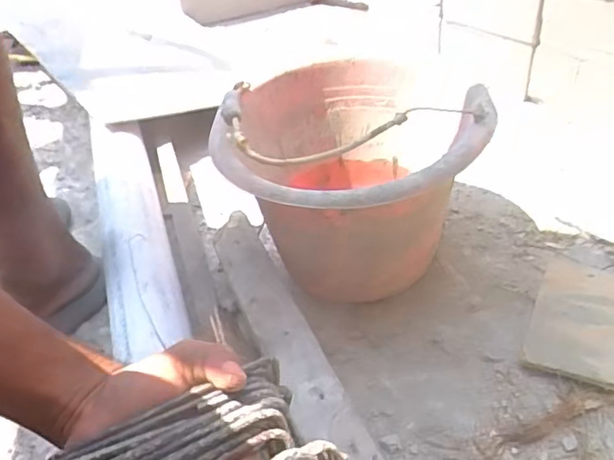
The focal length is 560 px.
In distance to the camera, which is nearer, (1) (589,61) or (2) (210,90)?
(1) (589,61)

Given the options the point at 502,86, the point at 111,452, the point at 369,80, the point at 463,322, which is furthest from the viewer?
the point at 502,86

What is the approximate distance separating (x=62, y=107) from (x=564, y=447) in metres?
0.957

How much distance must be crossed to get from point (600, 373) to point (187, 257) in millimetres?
439

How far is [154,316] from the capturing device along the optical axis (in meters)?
0.518

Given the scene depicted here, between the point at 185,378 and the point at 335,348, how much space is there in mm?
247

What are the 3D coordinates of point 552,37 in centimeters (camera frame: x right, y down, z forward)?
(38.3, -30.1, 87.4)

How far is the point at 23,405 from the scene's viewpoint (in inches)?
13.30

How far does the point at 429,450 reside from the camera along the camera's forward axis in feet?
1.565

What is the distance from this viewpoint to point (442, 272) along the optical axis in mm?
638

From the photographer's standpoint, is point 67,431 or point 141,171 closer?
point 67,431

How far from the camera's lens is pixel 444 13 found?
1049mm

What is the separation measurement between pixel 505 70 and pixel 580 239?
42.6 centimetres

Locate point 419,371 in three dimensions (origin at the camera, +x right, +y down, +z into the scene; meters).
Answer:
(0.109, 0.137, 0.540)

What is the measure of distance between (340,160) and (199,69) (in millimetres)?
431

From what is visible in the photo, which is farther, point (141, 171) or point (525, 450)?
point (141, 171)

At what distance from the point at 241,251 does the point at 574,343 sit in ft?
1.119

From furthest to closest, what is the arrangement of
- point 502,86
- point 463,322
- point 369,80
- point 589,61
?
point 502,86
point 589,61
point 369,80
point 463,322

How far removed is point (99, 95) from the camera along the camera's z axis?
991mm

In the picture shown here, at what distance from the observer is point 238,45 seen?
1357 millimetres

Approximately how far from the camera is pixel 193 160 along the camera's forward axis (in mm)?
847

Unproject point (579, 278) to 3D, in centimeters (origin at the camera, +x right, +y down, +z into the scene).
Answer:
(28.8, 5.1, 59.0)

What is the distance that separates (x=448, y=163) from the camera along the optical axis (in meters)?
0.471
